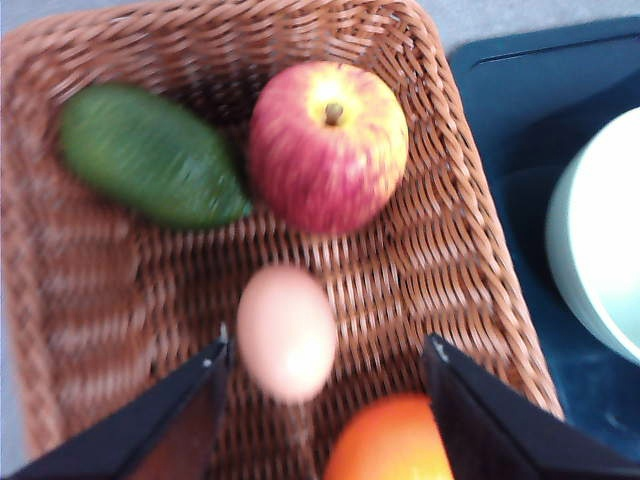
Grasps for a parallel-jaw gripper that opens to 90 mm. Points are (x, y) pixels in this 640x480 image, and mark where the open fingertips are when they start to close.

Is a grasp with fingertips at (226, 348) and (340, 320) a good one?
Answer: Yes

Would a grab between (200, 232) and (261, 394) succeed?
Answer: No

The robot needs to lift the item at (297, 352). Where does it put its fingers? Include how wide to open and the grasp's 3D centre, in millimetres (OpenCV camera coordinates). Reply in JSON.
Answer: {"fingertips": [[216, 346], [348, 315]], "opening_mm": 65, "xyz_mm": [-24, 45, 222]}

